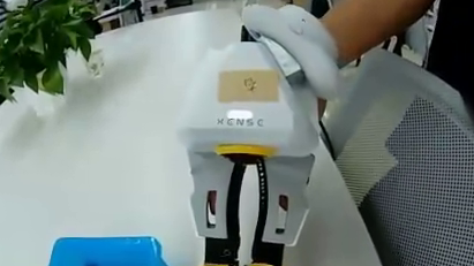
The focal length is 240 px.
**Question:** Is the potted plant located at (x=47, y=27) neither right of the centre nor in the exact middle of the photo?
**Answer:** yes

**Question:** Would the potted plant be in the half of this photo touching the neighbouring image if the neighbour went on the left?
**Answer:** yes

